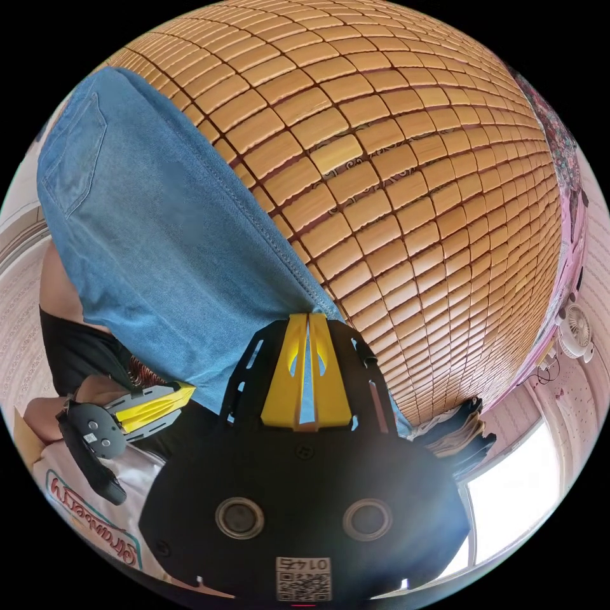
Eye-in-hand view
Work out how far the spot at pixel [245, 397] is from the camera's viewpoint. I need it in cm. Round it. About 6 cm from the camera.
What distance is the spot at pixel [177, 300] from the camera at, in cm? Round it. Looks like 12 cm.
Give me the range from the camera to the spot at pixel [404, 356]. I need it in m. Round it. Roughly 0.18 m from the viewpoint.
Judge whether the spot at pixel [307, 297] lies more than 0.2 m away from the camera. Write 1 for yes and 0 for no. 0
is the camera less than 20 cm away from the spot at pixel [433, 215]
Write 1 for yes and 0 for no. 1
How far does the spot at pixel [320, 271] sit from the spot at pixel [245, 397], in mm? Close to 91 mm.
